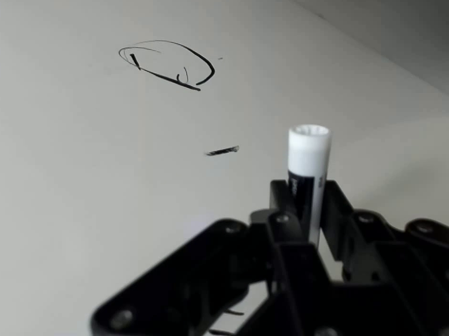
Which sits further from the lens, the whiteboard located at (81, 184) or the marker?
a) the whiteboard
b) the marker
a
Compute the real length of the marker.
a) 44 millimeters
b) 63 millimeters
a
From this photo, how wide is the marker? [millimetres]
16 millimeters
